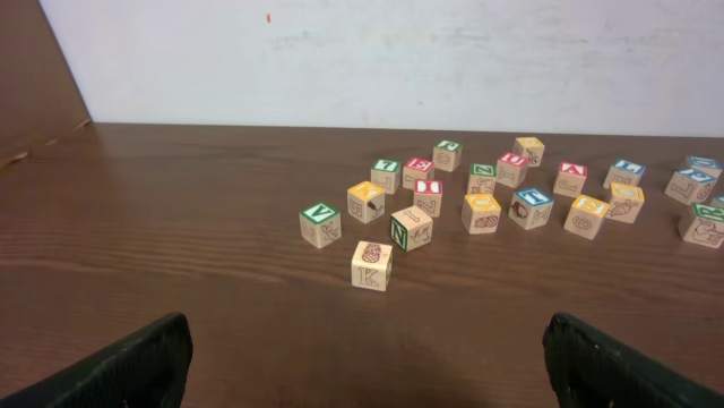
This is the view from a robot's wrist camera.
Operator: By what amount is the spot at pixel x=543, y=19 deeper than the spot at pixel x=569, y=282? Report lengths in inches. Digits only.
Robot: 7.2
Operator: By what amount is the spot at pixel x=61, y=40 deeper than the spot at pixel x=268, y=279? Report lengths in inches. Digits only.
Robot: 10.1
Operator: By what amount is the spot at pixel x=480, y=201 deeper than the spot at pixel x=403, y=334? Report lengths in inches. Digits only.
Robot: 3.8
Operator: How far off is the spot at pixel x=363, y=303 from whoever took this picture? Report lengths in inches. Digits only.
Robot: 12.2
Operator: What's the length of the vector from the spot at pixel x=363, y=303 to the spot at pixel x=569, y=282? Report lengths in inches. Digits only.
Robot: 7.3
